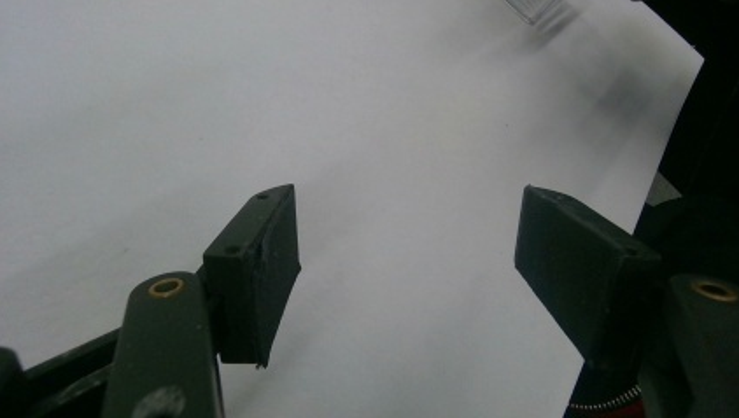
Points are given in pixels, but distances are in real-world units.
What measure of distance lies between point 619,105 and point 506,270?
0.23 metres

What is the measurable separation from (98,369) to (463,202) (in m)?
0.18

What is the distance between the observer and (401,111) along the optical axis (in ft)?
0.75

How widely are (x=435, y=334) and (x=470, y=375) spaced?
0.02 metres

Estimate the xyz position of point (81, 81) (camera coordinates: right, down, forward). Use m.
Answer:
(-0.126, -0.056, 0.164)

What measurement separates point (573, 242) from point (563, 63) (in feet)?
0.97

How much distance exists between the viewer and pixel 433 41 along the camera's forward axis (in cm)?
27.0

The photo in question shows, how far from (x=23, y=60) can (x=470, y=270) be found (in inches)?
8.77

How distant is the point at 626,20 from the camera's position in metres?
0.41

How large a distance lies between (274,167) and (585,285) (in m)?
0.14

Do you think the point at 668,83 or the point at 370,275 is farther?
the point at 668,83

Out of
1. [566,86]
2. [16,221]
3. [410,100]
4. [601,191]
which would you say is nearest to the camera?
[16,221]

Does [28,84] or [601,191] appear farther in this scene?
[601,191]

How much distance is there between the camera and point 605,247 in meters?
0.08

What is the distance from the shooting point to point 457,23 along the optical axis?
29.1cm

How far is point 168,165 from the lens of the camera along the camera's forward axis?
16.3 cm

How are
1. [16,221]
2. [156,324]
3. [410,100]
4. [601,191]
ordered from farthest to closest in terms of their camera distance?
[601,191] → [410,100] → [16,221] → [156,324]

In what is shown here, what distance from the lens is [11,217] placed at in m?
0.13

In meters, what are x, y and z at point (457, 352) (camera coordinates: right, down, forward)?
(0.041, 0.066, 0.175)

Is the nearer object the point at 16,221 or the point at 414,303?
the point at 16,221

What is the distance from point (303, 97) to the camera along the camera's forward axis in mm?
205

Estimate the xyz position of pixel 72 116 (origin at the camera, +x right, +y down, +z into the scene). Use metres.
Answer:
(-0.123, -0.039, 0.157)

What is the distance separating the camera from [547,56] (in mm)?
320
